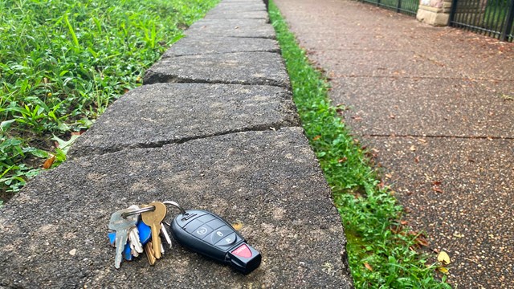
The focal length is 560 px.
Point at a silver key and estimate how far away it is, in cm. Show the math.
Pixel: (121, 232)
Edge pixels: (116, 268), (125, 209)
Size in pixels = sqrt((125 - 116)^2 + (268 - 209)^2) = 60 px
Real size: about 4.8 cm
Distance = focal length * real size / size in pixels = 560 * 4.8 / 60 = 44.8 cm
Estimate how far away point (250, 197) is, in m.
0.500
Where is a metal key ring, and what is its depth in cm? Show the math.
Pixel: (138, 211)
Edge pixels: (121, 215), (154, 207)
Size in pixels = sqrt((154 - 121)^2 + (215 - 207)^2) = 34 px
Real size: about 2.7 cm
Distance = focal length * real size / size in pixels = 560 * 2.7 / 34 = 44.5 cm
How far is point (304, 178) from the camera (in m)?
0.529
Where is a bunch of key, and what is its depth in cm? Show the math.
Pixel: (183, 231)
Edge pixels: (109, 225), (260, 255)
Size in pixels = sqrt((260 - 109)^2 + (255 - 225)^2) = 154 px
Real size: about 11.8 cm
Distance = focal length * real size / size in pixels = 560 * 11.8 / 154 = 42.9 cm
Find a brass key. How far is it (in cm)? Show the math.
Pixel: (155, 224)
Edge pixels: (155, 201), (156, 258)
Size in pixels = sqrt((156 - 155)^2 + (258 - 201)^2) = 57 px
Real size: about 4.5 cm
Distance = focal length * real size / size in pixels = 560 * 4.5 / 57 = 44.2 cm
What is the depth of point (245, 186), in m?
0.517
